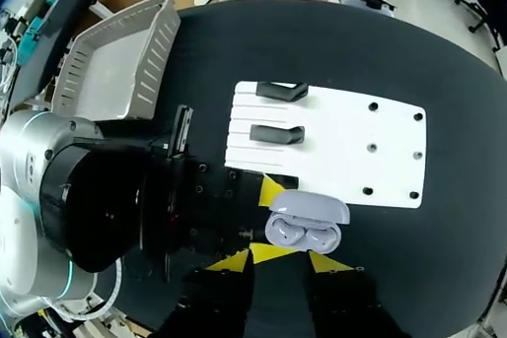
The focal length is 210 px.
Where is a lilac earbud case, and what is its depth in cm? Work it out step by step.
Position in the image: (305, 220)
Edges: (269, 215), (340, 228)
Span in the image = sqrt((340 - 269)^2 + (228 - 215)^2) = 72 px
True span: about 4.6 cm
Depth = focal length * true span / span in the image = 210 * 4.6 / 72 = 13.4 cm
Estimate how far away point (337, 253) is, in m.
0.284
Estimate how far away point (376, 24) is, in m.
0.274
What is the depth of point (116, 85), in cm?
31.0
